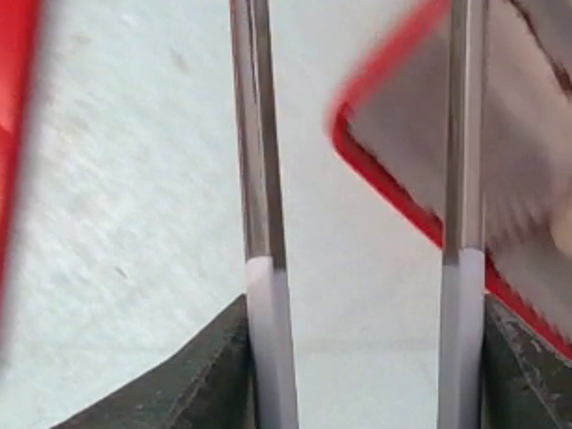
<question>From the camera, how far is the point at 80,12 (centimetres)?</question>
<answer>around 30.4 centimetres</answer>
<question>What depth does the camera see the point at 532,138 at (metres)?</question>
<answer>around 0.283 metres</answer>
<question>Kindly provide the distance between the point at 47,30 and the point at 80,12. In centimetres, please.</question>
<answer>around 1.5 centimetres</answer>
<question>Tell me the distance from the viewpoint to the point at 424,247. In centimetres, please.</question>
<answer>around 31.4 centimetres</answer>
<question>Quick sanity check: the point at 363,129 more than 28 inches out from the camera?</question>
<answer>no</answer>
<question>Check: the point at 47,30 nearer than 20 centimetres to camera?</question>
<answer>no</answer>
